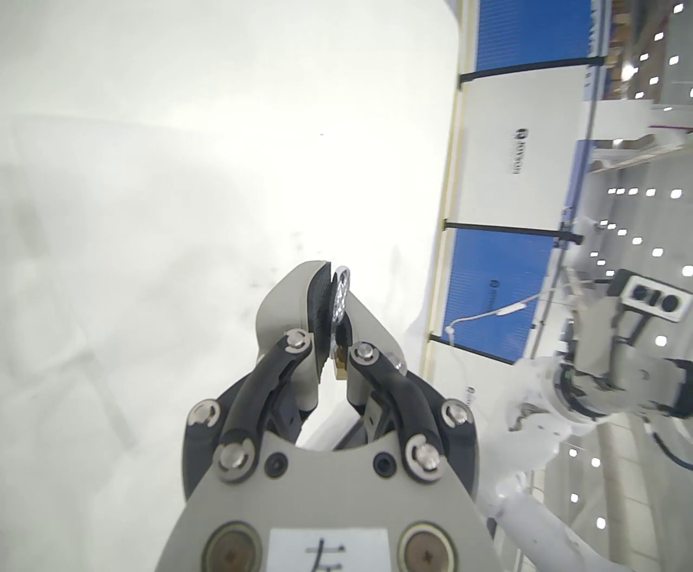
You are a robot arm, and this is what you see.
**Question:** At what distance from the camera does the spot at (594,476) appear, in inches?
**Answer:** That's 132 inches.

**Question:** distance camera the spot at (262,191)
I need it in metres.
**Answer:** Approximately 0.19 metres.

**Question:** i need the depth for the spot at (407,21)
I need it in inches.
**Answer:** Its depth is about 11 inches.

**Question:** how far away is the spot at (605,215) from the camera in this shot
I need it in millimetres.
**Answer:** I'd estimate 3296 millimetres.

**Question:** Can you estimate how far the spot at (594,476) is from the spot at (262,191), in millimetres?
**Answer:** About 5697 millimetres apart.

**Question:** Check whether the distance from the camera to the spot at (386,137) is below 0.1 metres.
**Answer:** No.

